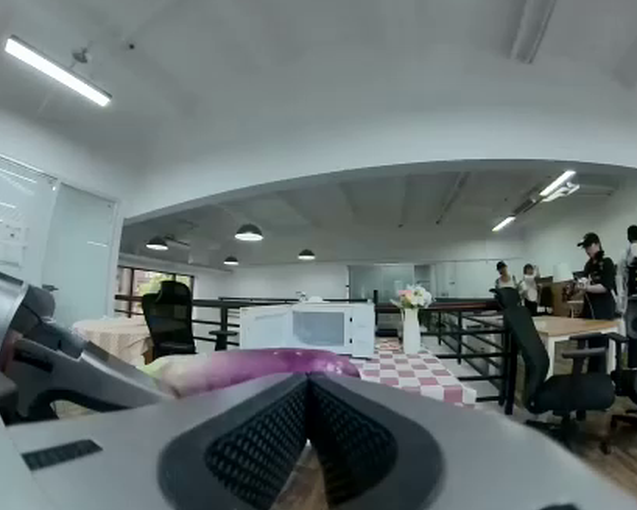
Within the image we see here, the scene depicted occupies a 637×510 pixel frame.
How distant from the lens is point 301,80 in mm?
2317

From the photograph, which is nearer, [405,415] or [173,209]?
[405,415]

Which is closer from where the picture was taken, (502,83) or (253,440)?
(253,440)

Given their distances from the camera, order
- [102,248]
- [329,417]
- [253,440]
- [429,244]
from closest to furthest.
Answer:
[253,440], [329,417], [102,248], [429,244]

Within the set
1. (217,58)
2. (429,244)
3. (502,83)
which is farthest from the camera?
(429,244)

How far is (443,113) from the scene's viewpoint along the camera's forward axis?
6.100 feet

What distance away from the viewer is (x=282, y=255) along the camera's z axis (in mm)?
6222

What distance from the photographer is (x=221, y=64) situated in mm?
2095

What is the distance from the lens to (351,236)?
6.196 m

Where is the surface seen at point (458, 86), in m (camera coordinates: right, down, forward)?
(1.348, -1.628, 1.806)

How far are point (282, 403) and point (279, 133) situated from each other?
8.854ft

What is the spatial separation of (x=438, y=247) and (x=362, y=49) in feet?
16.199

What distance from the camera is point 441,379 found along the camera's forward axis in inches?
27.78

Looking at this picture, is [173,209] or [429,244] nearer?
[173,209]

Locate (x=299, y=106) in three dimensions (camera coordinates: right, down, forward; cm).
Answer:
(-19.7, -159.7, 230.5)

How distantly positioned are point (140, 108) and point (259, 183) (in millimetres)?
2109

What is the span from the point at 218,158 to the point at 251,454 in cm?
304.2

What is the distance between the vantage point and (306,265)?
246.35 inches

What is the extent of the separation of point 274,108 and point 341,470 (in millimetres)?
2942

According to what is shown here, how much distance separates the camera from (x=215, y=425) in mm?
60

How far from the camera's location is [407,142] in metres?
1.913

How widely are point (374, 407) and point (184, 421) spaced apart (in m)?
0.064

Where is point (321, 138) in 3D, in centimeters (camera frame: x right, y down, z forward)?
(3.3, -115.3, 219.2)
